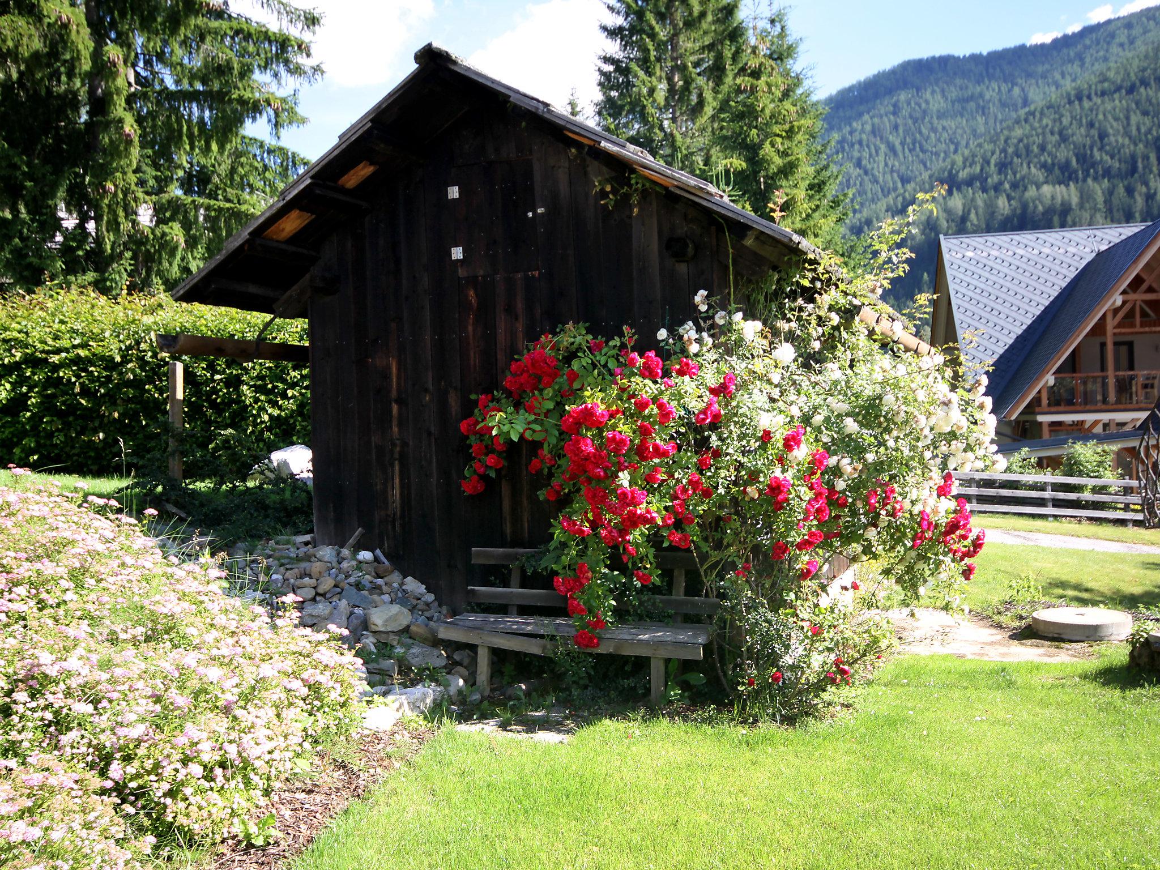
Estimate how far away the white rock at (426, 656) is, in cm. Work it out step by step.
Endpoints: (404, 658), (446, 657)
True size: about 31.6 cm
Size in pixels = sqrt((446 - 404)^2 + (658 - 657)^2) = 42 px
Focal length: about 850 px
Depth = focal length * true size / size in pixels = 850 * 31.6 / 42 = 639.5 cm
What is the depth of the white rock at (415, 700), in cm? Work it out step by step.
Endpoints: (389, 705), (445, 694)
True size: about 36.5 cm
Size in pixels = sqrt((445 - 389)^2 + (705 - 694)^2) = 57 px
Depth = focal length * true size / size in pixels = 850 * 36.5 / 57 = 544.3 cm
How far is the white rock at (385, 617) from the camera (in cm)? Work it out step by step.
Endpoints: (366, 616), (411, 617)
True size: about 35.2 cm
Size in pixels = sqrt((411 - 366)^2 + (617 - 616)^2) = 45 px
Depth = focal length * true size / size in pixels = 850 * 35.2 / 45 = 664.9 cm
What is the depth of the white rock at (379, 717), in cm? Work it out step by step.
Endpoints: (362, 720), (401, 716)
True size: about 22.9 cm
Size in pixels = sqrt((401 - 362)^2 + (720 - 716)^2) = 39 px
Depth = focal length * true size / size in pixels = 850 * 22.9 / 39 = 499.1 cm
